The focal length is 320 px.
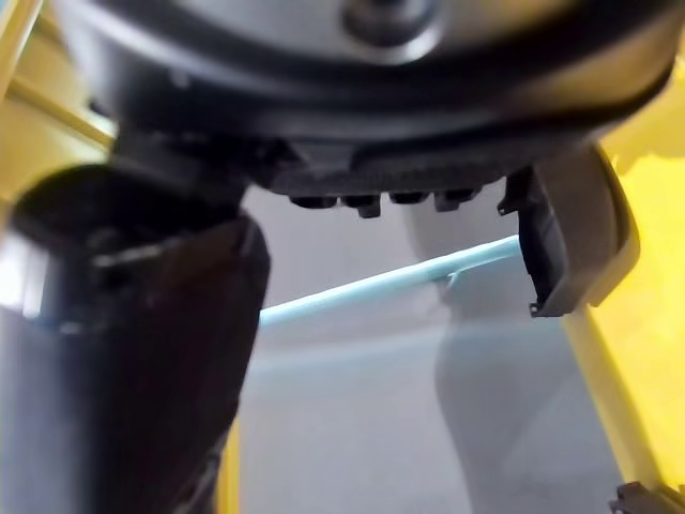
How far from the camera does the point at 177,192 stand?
52 mm

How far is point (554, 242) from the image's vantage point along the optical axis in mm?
175

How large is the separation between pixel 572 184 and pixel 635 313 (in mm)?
87

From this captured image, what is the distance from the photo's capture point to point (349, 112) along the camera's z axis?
5.0 centimetres

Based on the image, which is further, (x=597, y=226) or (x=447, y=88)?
(x=597, y=226)

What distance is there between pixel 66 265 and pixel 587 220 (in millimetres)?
197

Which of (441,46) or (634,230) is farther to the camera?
(634,230)

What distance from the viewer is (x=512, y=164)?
60 mm

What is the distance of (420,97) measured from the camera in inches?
1.90

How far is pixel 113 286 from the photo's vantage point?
4.0 cm

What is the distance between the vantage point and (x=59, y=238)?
0.128 ft

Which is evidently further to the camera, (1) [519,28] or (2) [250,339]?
(2) [250,339]

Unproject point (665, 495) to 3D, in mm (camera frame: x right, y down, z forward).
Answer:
(186, 137, 186)

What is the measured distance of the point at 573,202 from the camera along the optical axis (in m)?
0.165

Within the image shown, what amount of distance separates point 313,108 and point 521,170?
0.166 meters

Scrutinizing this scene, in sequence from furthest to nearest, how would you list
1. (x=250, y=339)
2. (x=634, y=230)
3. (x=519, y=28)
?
(x=634, y=230) > (x=250, y=339) > (x=519, y=28)

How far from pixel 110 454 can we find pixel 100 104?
54 millimetres

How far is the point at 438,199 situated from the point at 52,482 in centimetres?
9.3

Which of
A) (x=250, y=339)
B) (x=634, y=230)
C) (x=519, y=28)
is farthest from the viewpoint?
(x=634, y=230)

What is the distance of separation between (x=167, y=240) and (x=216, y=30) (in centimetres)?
3.0

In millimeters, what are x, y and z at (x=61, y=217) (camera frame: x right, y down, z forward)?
(-37, -6, 41)

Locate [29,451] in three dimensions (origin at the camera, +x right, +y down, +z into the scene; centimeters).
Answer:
(-4.5, 2.6, 4.5)

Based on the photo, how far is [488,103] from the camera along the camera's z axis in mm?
47
